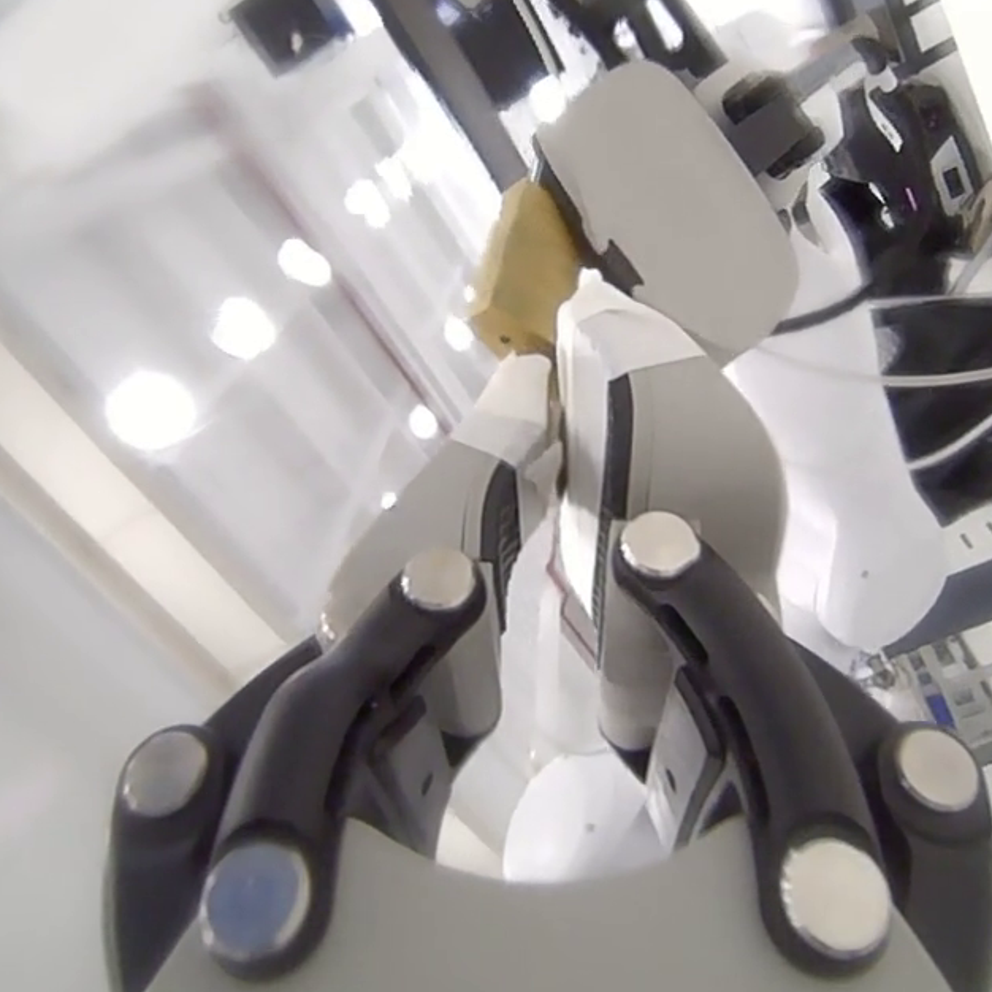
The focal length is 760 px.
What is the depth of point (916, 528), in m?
0.48
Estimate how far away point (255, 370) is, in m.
4.72
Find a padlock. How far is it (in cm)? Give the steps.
Pixel: (522, 273)
Edges: (495, 356), (554, 198)
Size in pixels = sqrt((554 - 495)**2 + (356 - 198)**2) = 169 px
Actual size ~ 3.2 cm
Distance from the camera = focal length * actual size / size in pixels = 760 * 3.2 / 169 = 14.4 cm
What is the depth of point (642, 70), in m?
0.15
